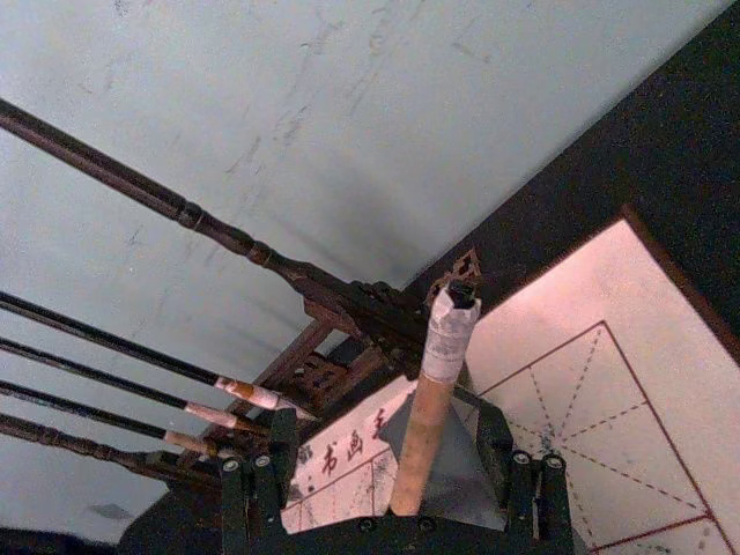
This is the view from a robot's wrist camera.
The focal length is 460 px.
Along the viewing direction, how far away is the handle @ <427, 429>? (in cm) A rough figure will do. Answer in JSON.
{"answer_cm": 17}

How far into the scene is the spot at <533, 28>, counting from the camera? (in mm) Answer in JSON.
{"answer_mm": 285}

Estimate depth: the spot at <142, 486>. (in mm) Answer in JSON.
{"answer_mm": 715}

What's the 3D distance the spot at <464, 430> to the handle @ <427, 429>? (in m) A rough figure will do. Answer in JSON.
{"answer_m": 0.05}

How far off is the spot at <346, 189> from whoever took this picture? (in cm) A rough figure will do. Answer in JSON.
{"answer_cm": 36}

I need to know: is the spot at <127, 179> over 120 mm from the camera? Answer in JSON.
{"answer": true}

